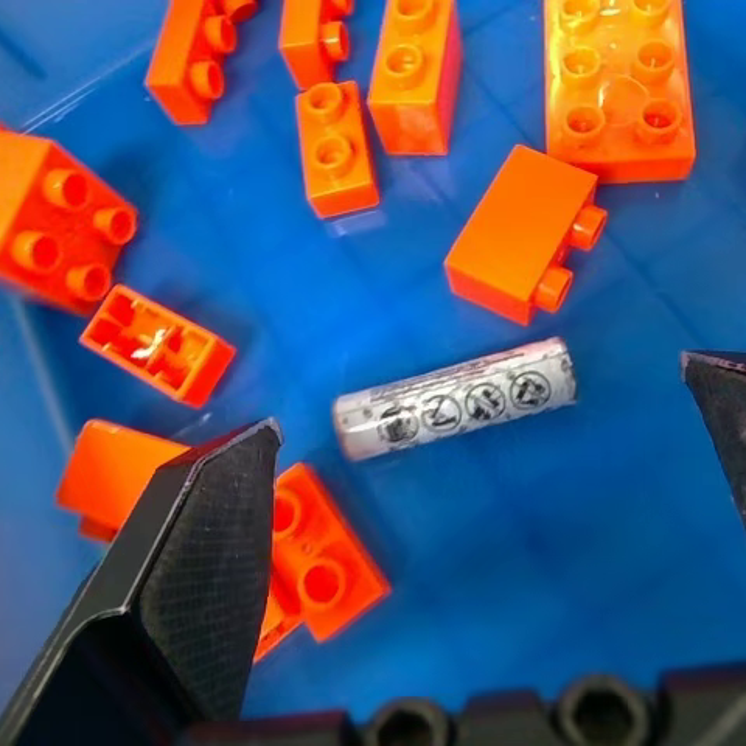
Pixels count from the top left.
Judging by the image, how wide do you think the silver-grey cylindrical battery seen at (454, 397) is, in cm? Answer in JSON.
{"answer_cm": 1.4}

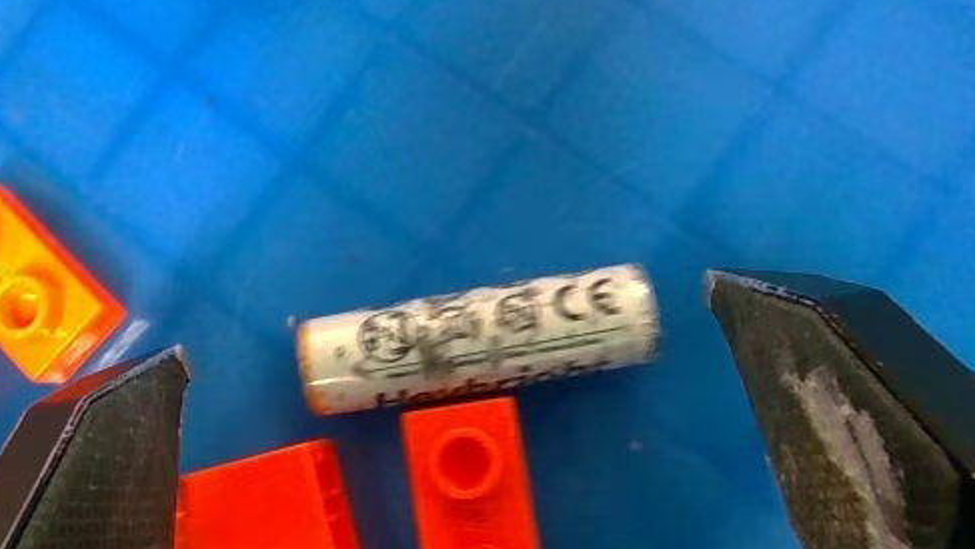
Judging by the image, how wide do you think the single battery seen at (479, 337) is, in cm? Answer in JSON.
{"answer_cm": 1.5}

